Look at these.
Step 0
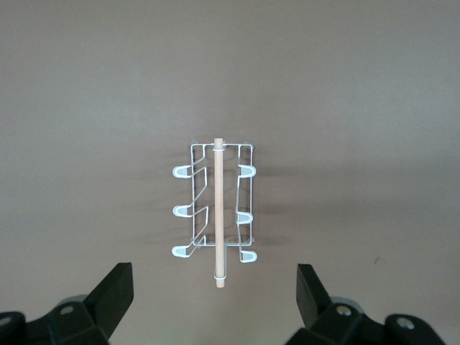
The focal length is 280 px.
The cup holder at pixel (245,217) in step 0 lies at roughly 47.0 centimetres from the camera.
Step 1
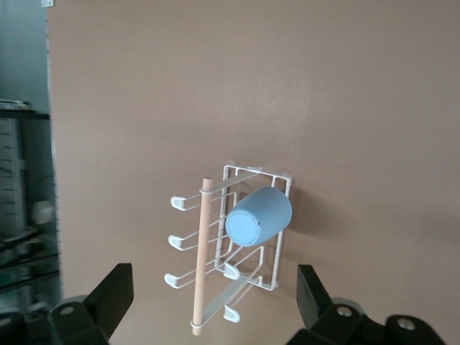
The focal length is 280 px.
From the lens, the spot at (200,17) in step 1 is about 53.8 centimetres away.
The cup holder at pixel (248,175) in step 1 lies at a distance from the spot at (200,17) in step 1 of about 32.2 centimetres.
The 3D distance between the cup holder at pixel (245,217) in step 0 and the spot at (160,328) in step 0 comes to 41.5 centimetres.
